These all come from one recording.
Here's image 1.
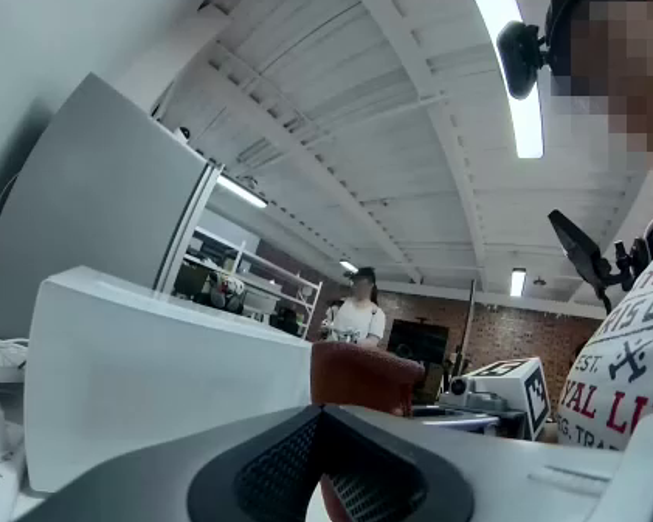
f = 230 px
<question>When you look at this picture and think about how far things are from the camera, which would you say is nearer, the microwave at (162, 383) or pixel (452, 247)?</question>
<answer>The nearer one is the microwave at (162, 383).</answer>
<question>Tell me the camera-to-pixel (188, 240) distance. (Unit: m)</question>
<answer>0.74 m, roughly.</answer>
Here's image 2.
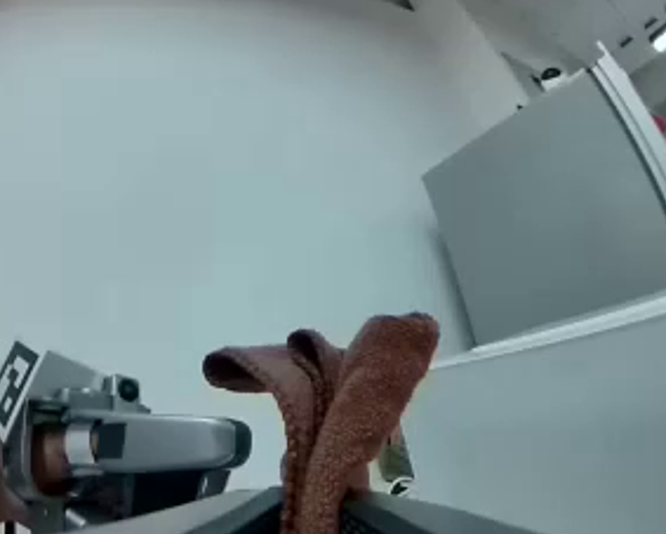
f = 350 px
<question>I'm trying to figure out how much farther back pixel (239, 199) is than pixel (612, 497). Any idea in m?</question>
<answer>Looks like 0.71 m.</answer>
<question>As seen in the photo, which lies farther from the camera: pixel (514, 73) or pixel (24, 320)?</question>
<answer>Pixel (514, 73) is the farther one.</answer>
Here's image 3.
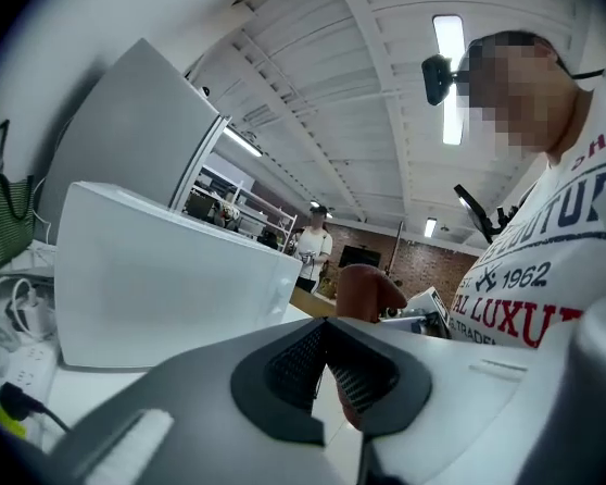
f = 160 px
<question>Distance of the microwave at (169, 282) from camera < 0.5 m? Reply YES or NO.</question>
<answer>YES.</answer>
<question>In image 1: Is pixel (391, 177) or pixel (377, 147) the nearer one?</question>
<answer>Pixel (377, 147) sits closer.</answer>
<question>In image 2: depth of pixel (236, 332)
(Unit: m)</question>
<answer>Close to 0.76 m.</answer>
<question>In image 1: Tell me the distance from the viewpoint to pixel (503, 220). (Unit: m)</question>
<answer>Roughly 2.66 m.</answer>
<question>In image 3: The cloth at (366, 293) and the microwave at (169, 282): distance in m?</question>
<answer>It comes to 0.26 m.</answer>
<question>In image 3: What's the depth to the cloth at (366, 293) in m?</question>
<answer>I'd say 0.15 m.</answer>
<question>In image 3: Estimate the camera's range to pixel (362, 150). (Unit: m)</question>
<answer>2.43 m, roughly.</answer>
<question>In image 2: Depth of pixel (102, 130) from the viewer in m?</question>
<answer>About 0.81 m from the camera.</answer>
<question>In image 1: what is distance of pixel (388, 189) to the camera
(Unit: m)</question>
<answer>It's roughly 2.98 m from the lens.</answer>
